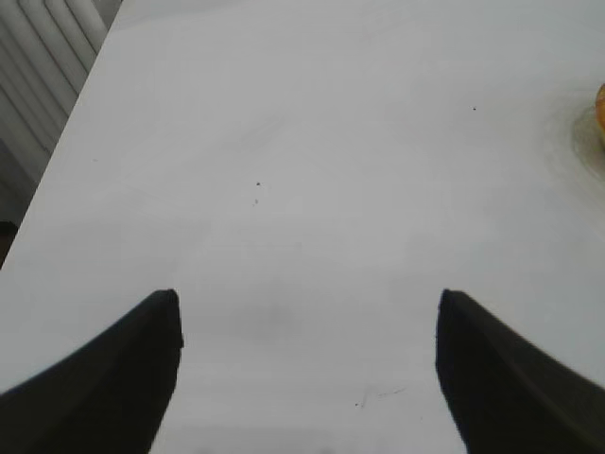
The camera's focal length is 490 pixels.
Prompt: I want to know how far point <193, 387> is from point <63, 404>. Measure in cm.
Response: 28.7 centimetres

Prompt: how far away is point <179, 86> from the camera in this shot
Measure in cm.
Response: 51.9 centimetres

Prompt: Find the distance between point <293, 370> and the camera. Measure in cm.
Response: 34.4 centimetres

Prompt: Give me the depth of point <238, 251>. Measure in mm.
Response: 401 millimetres

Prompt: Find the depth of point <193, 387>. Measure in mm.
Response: 341 millimetres

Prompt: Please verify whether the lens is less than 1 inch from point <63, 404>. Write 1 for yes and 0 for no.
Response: 0

